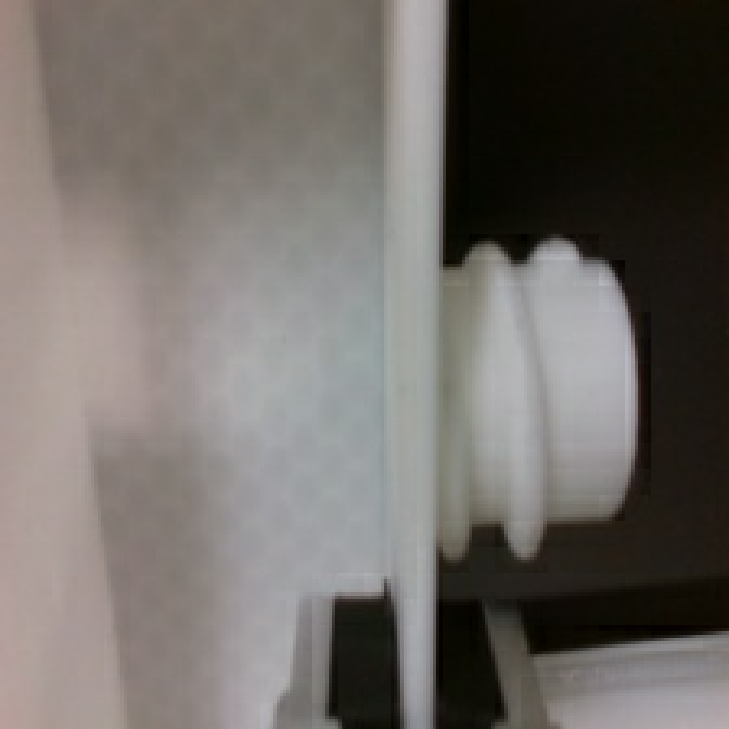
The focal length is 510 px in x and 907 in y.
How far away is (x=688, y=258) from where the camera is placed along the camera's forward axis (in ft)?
0.374

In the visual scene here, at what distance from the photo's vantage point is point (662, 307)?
11.6 cm
